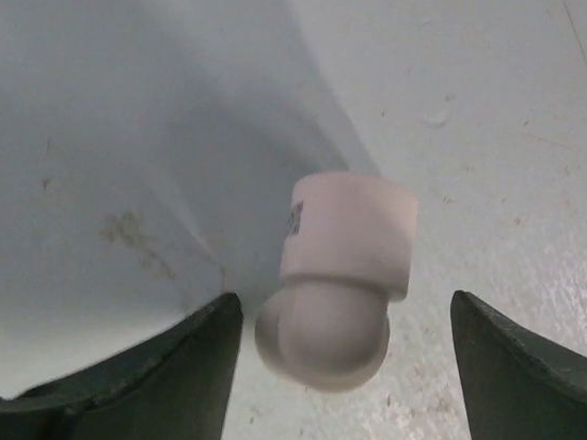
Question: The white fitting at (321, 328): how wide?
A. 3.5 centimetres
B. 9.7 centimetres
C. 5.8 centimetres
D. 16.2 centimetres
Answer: A

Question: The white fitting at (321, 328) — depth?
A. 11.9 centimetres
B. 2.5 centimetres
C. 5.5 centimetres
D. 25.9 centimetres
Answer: A

